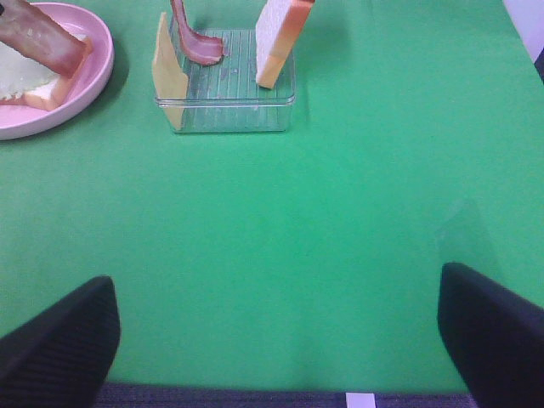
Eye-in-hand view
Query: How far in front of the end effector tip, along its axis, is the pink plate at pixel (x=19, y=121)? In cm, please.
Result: 33.9 cm
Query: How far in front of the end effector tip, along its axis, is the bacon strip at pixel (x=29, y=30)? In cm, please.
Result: 34.9 cm
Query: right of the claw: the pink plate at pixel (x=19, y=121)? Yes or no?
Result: No
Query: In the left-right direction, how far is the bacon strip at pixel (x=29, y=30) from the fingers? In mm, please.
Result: 229 mm left
